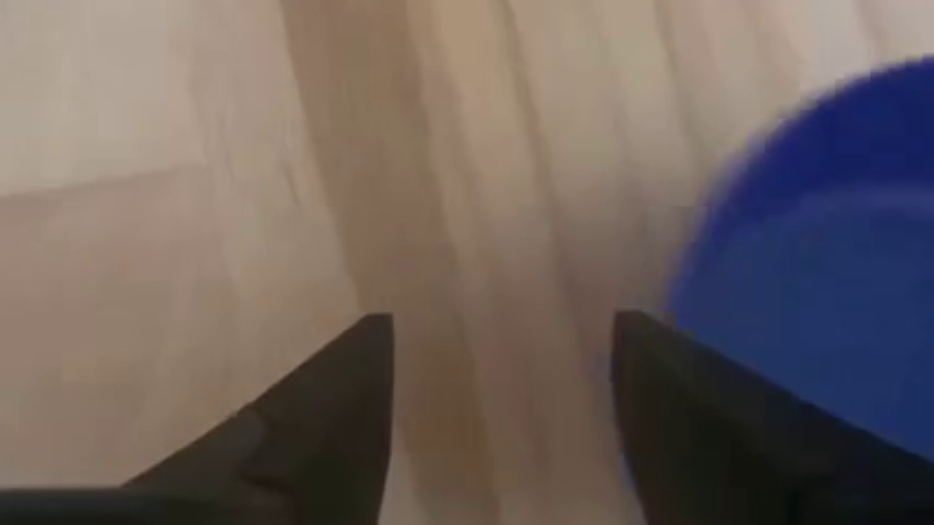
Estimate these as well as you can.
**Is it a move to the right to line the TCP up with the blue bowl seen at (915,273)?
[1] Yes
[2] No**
[1]

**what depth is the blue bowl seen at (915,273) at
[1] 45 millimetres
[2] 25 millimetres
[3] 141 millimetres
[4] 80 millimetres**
[3]

